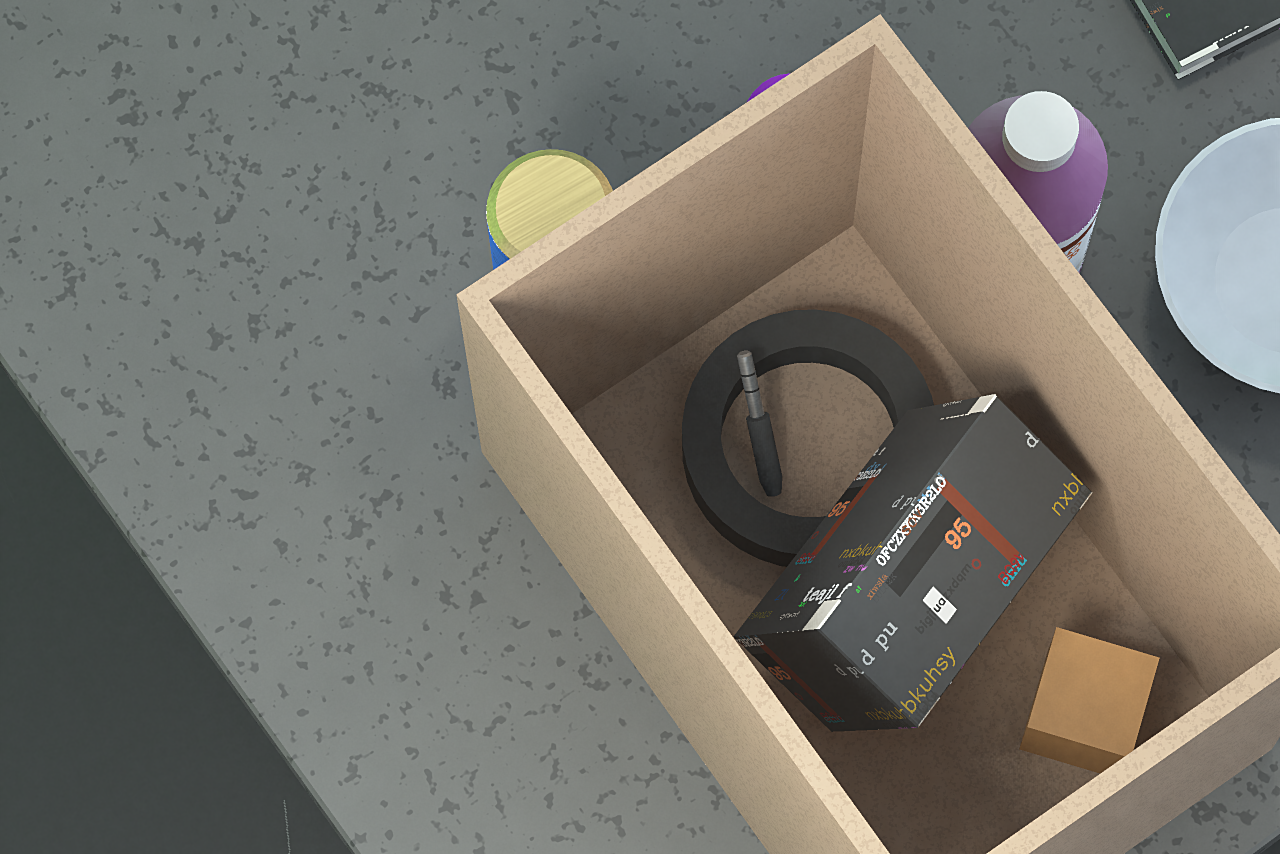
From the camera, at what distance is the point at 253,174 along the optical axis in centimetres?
187.6

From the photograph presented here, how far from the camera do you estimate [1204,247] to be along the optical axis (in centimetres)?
185.3

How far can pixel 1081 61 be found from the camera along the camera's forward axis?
1.888 metres

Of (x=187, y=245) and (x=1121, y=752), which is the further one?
(x=187, y=245)

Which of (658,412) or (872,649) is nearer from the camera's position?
(872,649)

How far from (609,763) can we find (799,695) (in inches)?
3.98

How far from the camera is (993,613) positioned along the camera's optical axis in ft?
5.601

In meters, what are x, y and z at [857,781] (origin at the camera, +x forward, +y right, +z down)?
(1.795, 0.092, 0.150)

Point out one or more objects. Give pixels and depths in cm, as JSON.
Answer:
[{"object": "plug", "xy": [760, 429], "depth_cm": 181.1}]

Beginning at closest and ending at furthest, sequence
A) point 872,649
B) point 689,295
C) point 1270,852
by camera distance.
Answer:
point 872,649
point 689,295
point 1270,852

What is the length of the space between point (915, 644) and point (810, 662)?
1.77 inches

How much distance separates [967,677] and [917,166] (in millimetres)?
234

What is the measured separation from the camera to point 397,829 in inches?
70.61

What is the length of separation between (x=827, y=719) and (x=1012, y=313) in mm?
184

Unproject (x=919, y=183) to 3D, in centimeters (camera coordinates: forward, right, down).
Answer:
(172.2, 11.3, -9.9)

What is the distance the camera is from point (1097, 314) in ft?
5.328

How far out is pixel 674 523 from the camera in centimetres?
182.7

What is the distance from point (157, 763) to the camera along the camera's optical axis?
2.476 metres
